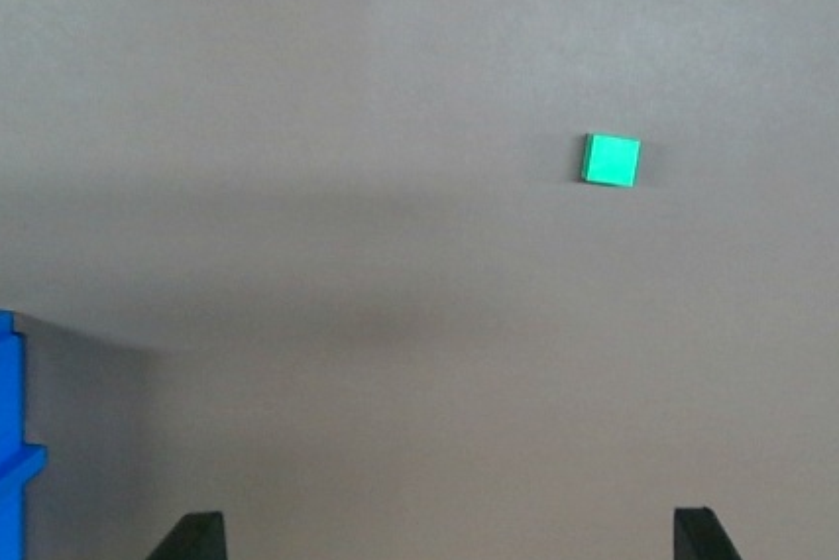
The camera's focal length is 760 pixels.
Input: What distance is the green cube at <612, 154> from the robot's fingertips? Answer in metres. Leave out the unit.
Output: 0.440
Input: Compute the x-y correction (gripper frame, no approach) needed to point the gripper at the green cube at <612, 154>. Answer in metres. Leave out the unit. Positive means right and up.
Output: 0.098, 0.080
